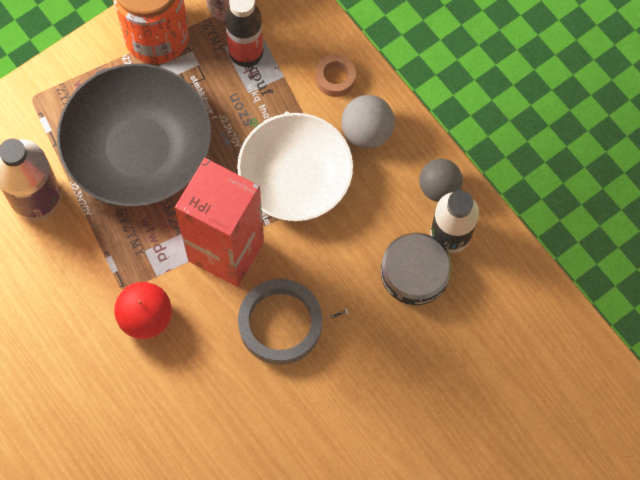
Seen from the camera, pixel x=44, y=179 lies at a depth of 1.72 m.
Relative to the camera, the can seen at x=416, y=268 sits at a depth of 1.76 m.
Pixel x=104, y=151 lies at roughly 1.83 m from the camera.
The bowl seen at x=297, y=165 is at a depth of 1.83 m.
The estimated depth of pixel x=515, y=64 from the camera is 2.80 m.
